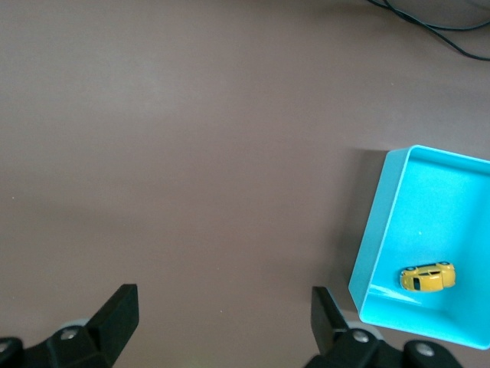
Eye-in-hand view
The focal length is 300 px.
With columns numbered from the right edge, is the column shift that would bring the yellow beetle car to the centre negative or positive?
positive
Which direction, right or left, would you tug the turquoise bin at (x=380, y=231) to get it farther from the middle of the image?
right
